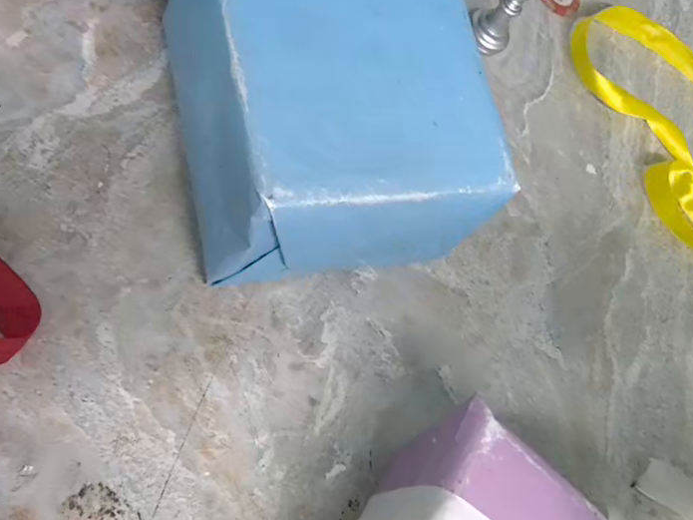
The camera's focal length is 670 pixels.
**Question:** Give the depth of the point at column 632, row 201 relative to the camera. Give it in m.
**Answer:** It's roughly 0.476 m from the lens.

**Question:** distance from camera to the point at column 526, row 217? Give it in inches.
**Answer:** It's roughly 16.8 in from the lens.

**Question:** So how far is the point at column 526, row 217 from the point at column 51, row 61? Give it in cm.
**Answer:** approx 28.1 cm

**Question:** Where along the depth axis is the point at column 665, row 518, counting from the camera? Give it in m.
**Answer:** It's about 0.388 m away.

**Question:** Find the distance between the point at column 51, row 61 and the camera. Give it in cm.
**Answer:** Around 33.1 cm.

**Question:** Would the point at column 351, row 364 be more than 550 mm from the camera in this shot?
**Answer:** no

